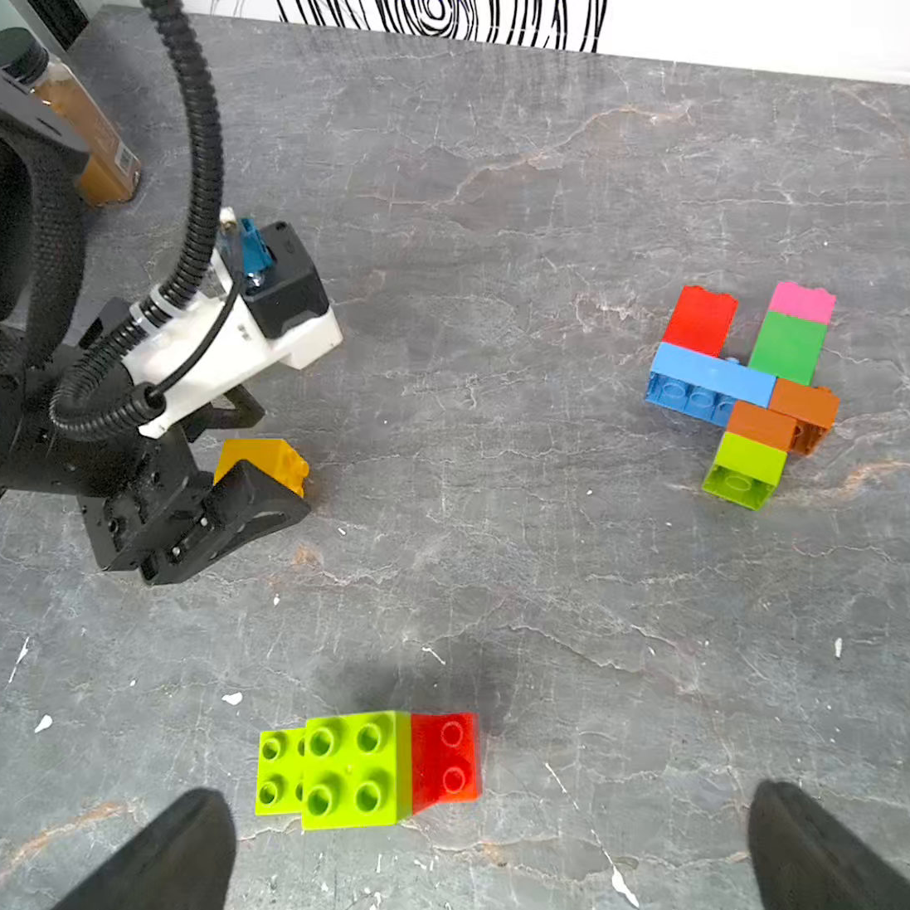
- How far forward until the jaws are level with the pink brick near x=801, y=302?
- Approx. 26.3cm.
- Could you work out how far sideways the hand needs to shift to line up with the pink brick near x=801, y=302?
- 17.2cm to the right.
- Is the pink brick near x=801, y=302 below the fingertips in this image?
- No.
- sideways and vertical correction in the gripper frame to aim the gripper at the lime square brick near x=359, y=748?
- 5.2cm to the left, 9.1cm down.
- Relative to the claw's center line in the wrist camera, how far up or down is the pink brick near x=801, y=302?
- 3.9cm up.
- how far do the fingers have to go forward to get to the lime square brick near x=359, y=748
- Approx. 9.0cm.
